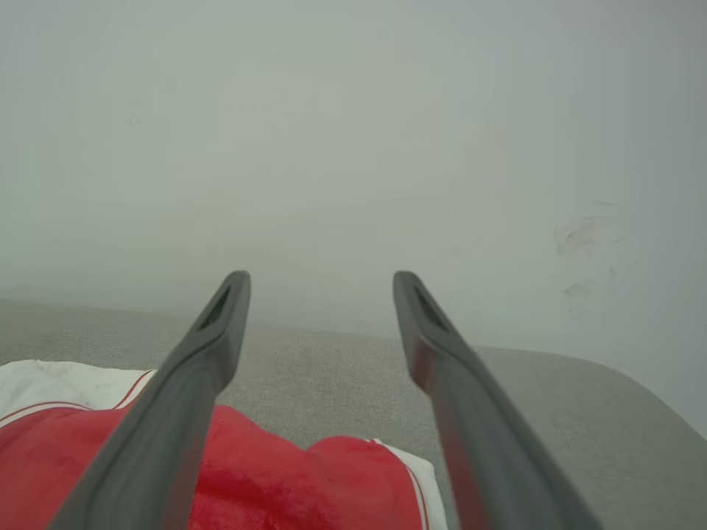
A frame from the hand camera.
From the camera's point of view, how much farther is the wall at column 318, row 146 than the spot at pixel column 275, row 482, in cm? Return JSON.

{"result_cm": 38.2}

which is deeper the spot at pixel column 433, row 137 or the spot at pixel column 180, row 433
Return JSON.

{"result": "spot at pixel column 433, row 137"}

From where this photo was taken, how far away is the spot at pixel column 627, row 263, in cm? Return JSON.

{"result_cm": 61.3}

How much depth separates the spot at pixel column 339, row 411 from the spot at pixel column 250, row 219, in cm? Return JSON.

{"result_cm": 27.8}

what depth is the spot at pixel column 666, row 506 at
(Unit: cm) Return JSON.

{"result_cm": 27.4}

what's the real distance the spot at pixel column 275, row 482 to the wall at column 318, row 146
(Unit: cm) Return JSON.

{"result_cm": 48.3}

